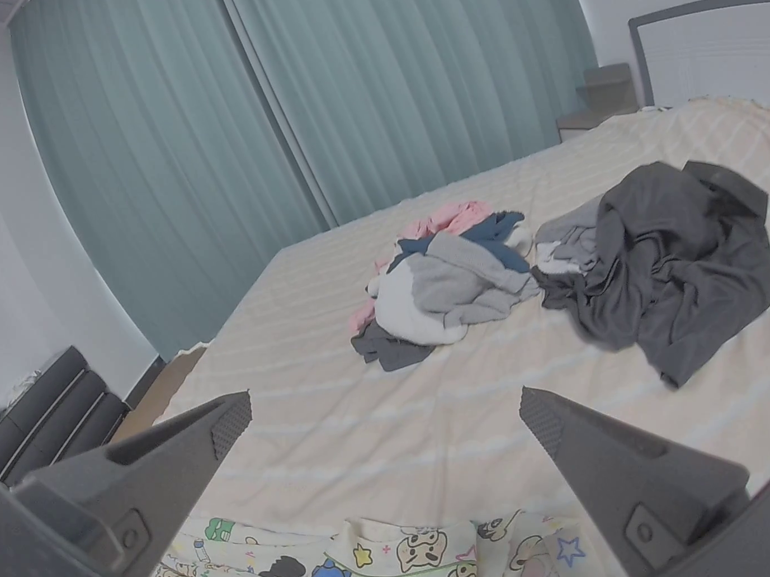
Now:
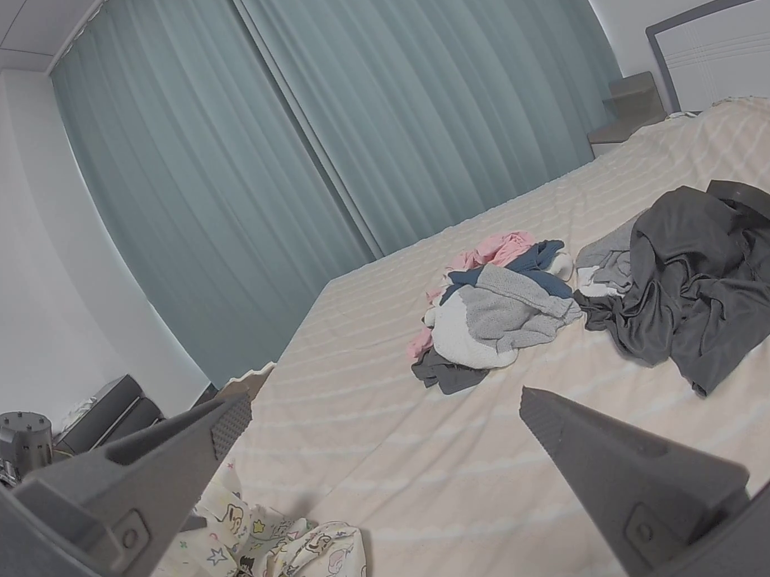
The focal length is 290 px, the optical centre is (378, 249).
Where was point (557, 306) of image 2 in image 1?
[513, 281]
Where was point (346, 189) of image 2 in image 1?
[303, 154]
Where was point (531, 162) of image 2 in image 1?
[497, 142]
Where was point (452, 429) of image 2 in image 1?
[390, 411]
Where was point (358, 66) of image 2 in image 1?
[326, 25]
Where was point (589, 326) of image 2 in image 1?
[546, 304]
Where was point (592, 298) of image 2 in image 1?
[551, 275]
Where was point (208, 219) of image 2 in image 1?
[157, 180]
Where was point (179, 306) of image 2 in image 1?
[125, 273]
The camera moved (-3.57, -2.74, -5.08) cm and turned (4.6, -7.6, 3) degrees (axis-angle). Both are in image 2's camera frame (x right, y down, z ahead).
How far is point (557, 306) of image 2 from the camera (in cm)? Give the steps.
Match in image 1: (513, 281)
Lens distortion: too large to triangulate
Estimated depth ≈ 44.2 cm
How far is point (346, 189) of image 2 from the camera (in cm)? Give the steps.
Match in image 1: (303, 154)
Lens distortion: small
With the camera's turn undone = (303, 154) rotated by (-4.6, 7.6, -3) degrees = (340, 184)
Parallax in x = 340 − 346 = -6 px, too small to triangulate
Estimated depth ≈ 144.8 cm
